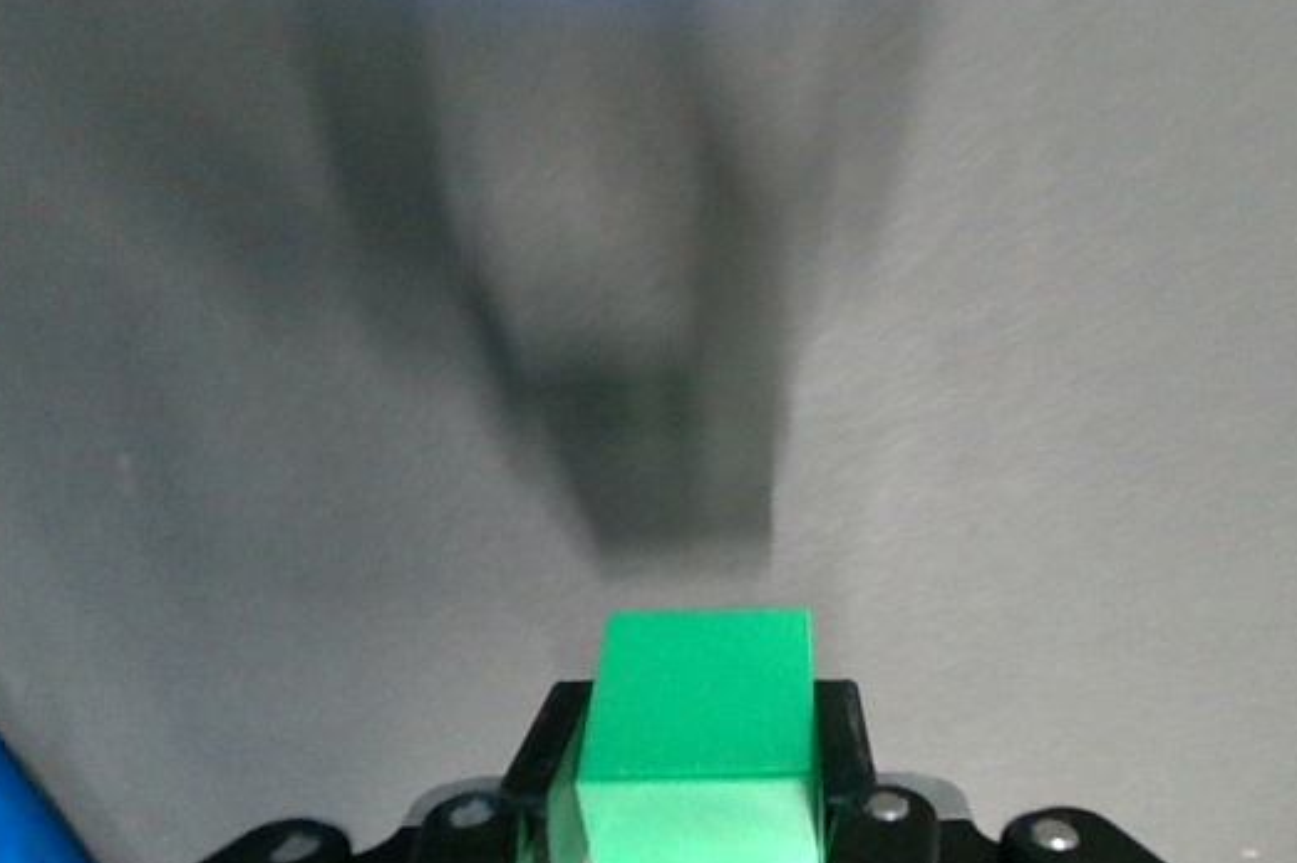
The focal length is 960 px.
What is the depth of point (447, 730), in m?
0.22
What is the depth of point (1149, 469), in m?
0.19
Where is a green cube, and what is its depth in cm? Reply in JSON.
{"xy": [698, 760], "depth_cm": 13.7}
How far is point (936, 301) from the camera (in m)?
0.16
